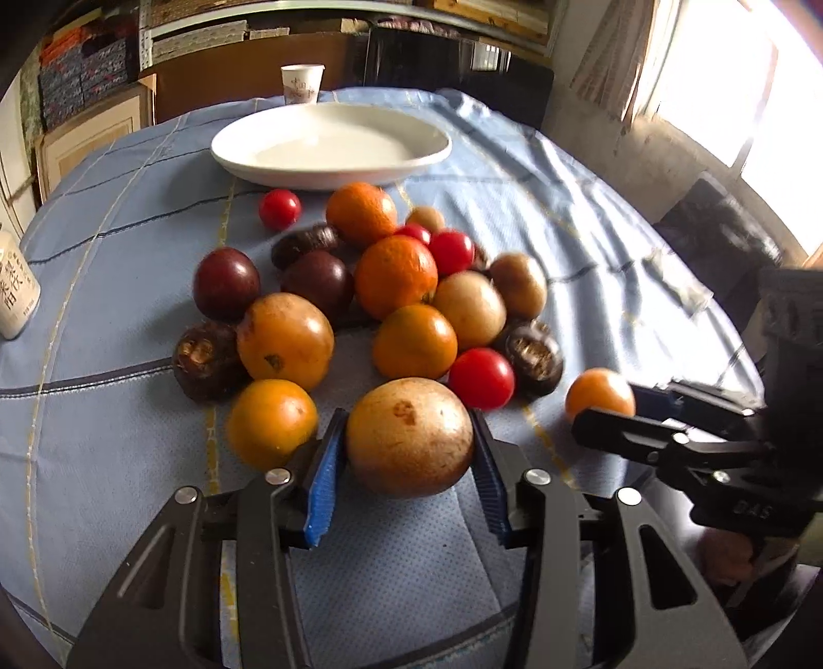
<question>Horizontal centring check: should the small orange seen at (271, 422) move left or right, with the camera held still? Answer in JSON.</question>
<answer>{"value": "right"}</answer>
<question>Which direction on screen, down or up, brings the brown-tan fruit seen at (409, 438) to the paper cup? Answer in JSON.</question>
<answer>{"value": "up"}</answer>
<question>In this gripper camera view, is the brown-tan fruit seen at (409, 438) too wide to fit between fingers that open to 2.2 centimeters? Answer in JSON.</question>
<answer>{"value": true}</answer>
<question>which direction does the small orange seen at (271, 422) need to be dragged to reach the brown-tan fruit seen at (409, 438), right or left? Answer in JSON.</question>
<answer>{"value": "right"}</answer>
